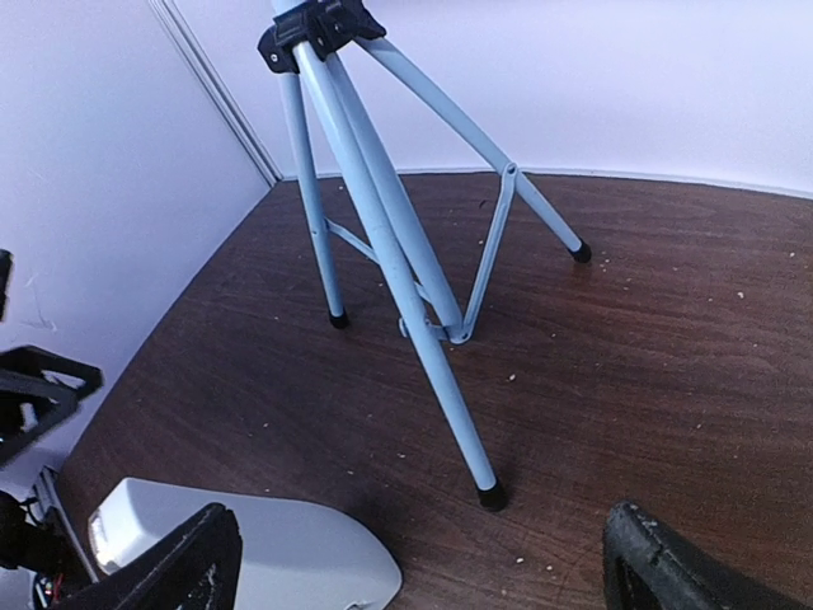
The remaining forward travel before the fingers are even with the silver tripod @ [309, 31] is 0.145 m.
The left/right gap between the gripper fingers and the silver tripod @ [309, 31] measures 0.051 m to the left.
